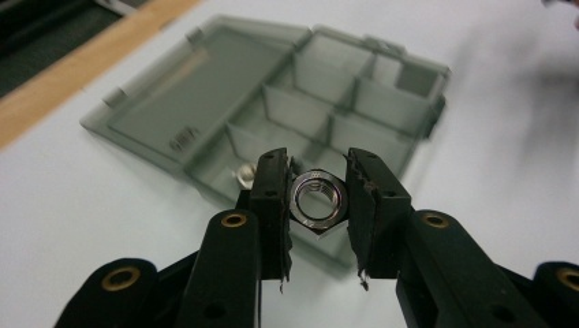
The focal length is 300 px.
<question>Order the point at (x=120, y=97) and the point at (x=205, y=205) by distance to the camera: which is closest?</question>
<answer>The point at (x=205, y=205).</answer>
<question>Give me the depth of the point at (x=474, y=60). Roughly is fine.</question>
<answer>Roughly 32 centimeters.</answer>
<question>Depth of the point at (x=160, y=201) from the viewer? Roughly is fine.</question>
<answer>Roughly 24 centimeters.</answer>
